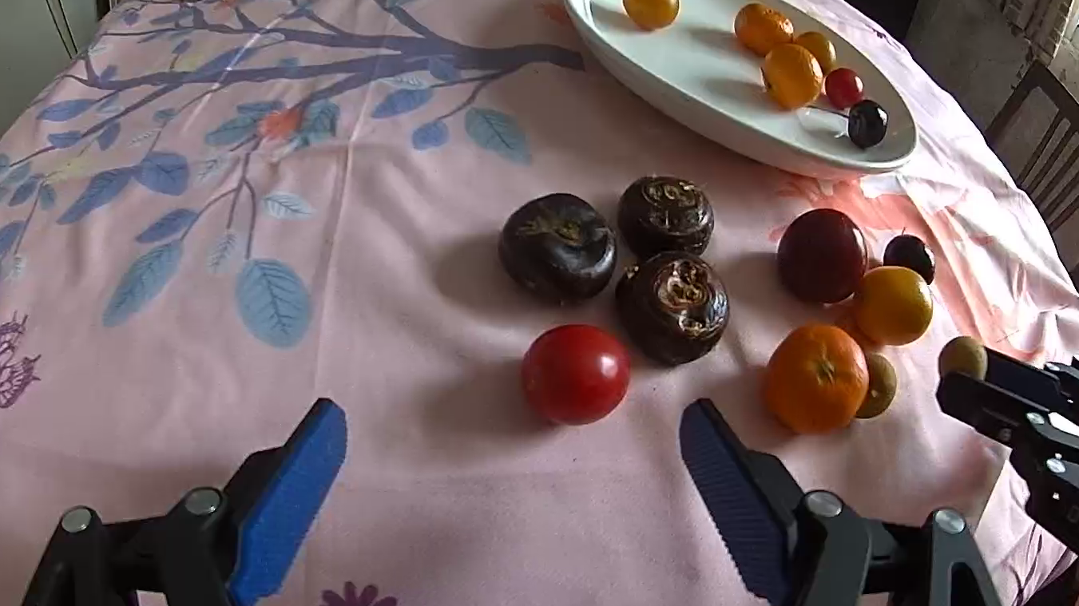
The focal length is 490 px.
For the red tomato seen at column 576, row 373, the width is 3 cm.
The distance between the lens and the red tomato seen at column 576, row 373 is 13 cm.
